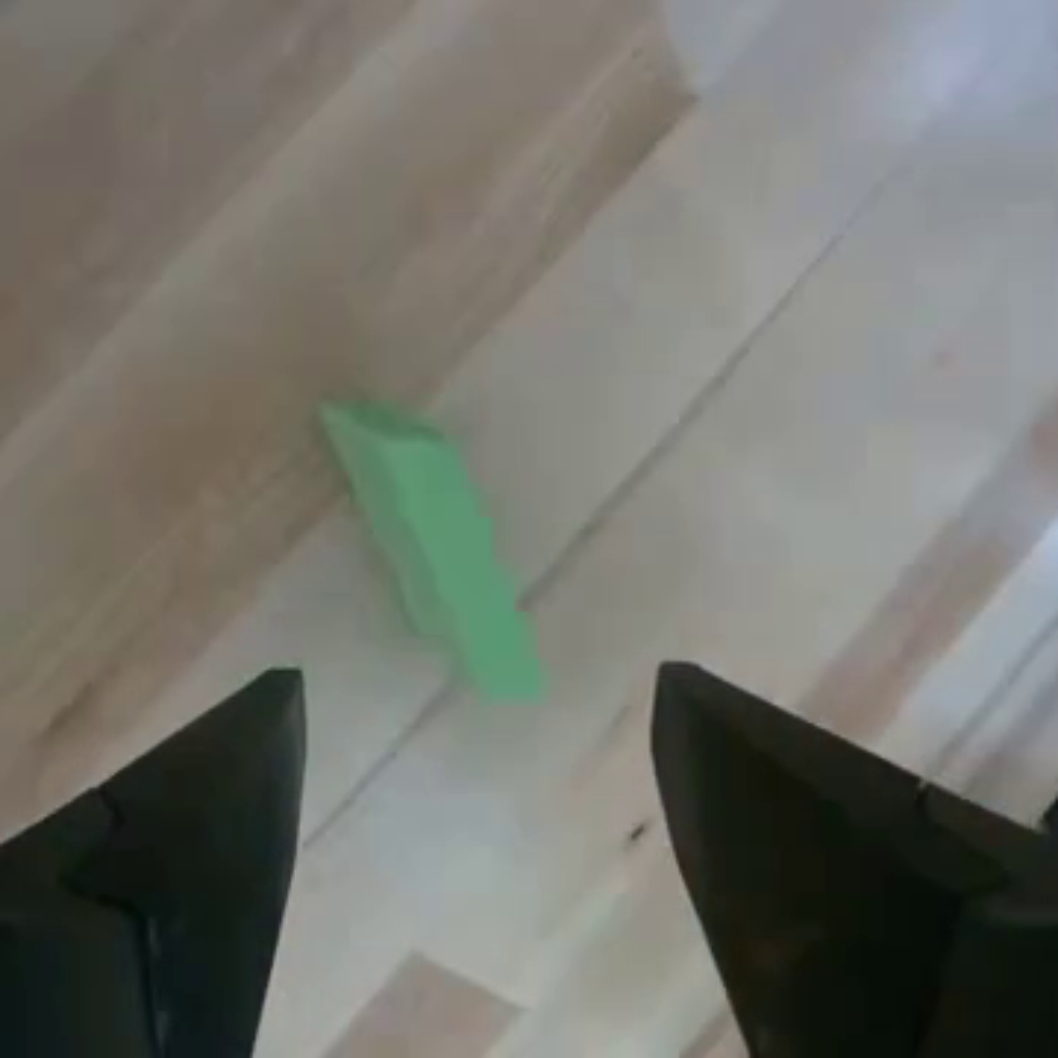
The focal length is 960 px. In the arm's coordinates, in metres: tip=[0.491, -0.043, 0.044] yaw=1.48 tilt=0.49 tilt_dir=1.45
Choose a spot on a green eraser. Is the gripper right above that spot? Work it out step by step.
Green eraser: at (412, 486)
Spot straight below the gripper: (310, 554)
Gap right in the picture: about 0.011 m
Gap up in the picture: about 0.013 m
Picture right, in the arm's axes = (cos(yaw), sin(yaw)) = (cos(1.48), sin(1.48)) = (0.091, 0.996)
Picture up, in the arm's axes = (-sin(yaw), cos(yaw)) = (-0.996, 0.091)
Move = gap right * picture right + gap up * picture up = 0.011 * (0.091, 0.996) + 0.013 * (-0.996, 0.091) = (-0.012, 0.012) m
New position = tip + move = (0.491, -0.043) + (-0.012, 0.012) = (0.479, -0.031) m
Distance to move = sqrt((-0.012)^2 + 0.012^2) = 0.017 m
Lined up (within 0.02 m)? 0.017 < 0.02, so yes
